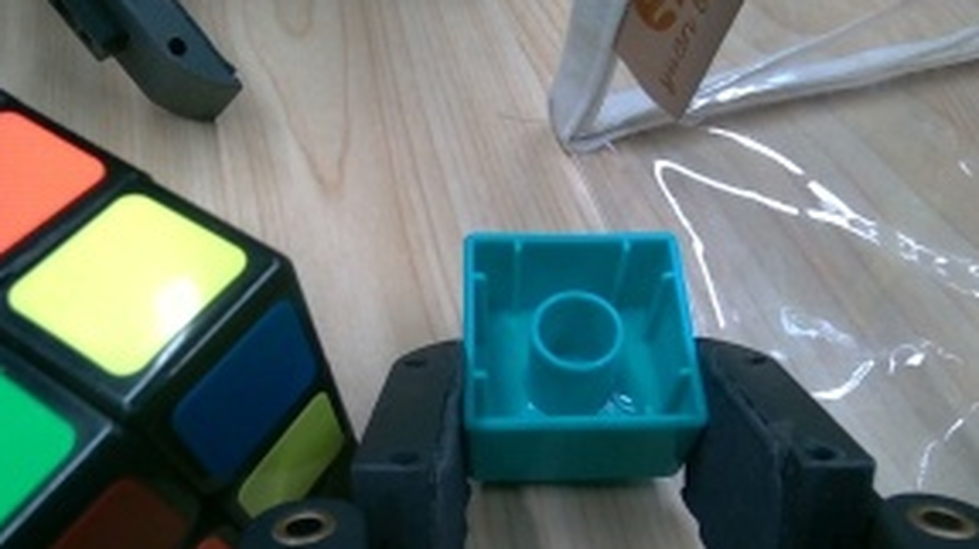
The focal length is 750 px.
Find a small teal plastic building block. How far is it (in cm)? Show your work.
Location: (537, 277)
Endpoints: (585, 236), (585, 479)
Size in pixels = 479 - 236 = 243 px
Physical size ≈ 3.1 cm
Depth = focal length · physical size / size in pixels = 750 · 3.1 / 243 = 9.6 cm
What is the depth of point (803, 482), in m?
0.066
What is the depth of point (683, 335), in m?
0.090
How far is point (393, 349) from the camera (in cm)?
12.5
